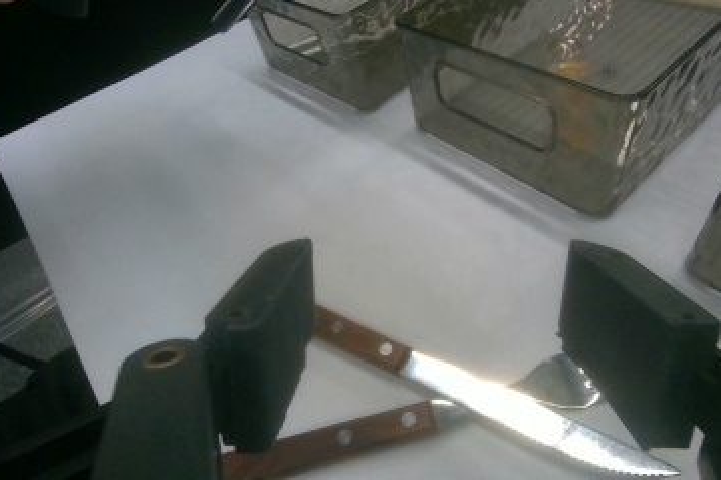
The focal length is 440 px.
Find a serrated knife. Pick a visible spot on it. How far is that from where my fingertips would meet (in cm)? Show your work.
Where the fingertips would meet: pixel (433, 265), depth ≈ 11.2 cm
Serrated knife: pixel (505, 404), depth ≈ 17.9 cm
Forward = object depth − fingertip depth = 17.9 − 11.2 = 6.7 cm
Right of the fingertips ≈ 3.5 cm
Down from the fingertips ≈ 6.1 cm
Distance = √(forward² + right² + down²) = √(6.7² + 3.5² + 6.1²) = 9.7 cm
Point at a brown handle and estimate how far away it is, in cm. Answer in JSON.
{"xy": [326, 444], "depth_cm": 17.5}
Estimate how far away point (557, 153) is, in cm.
22.4
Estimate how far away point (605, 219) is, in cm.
23.6
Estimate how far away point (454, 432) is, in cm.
18.0
